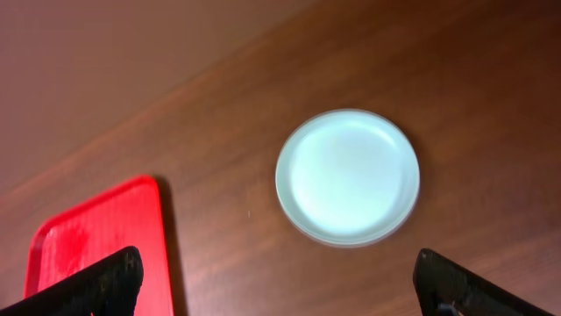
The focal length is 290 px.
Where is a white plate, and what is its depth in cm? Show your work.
Pixel: (347, 165)
Endpoints: (276, 178), (419, 178)
Apparent size = 419 - 276 = 143 px
True size ≈ 18.4 cm
Distance from the camera = focal length × true size / apparent size = 290 × 18.4 / 143 = 37.3 cm
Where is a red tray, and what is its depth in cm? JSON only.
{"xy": [114, 223], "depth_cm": 50.1}
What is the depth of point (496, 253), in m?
0.311
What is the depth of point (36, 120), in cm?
53.0
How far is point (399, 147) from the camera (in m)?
0.376
